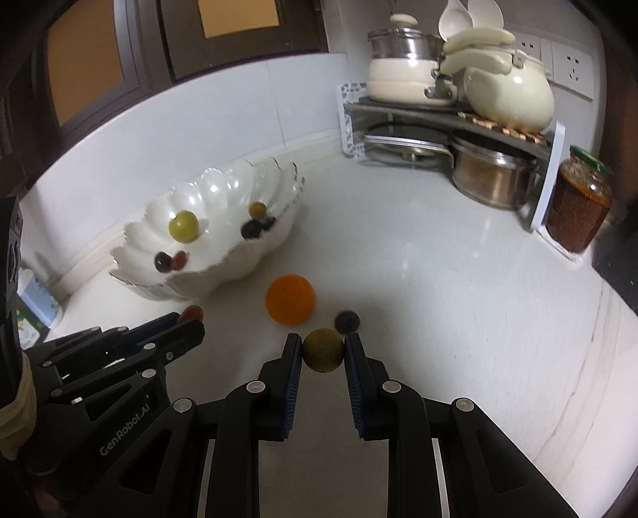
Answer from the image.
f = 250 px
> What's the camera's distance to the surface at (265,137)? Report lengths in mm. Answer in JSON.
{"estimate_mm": 428}
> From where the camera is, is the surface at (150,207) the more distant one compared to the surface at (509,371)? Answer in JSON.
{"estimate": true}
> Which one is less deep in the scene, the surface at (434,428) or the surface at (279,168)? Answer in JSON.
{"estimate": "surface at (434,428)"}
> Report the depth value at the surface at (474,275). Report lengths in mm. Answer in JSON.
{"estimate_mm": 230}
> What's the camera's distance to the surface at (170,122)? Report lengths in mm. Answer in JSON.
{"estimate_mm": 310}
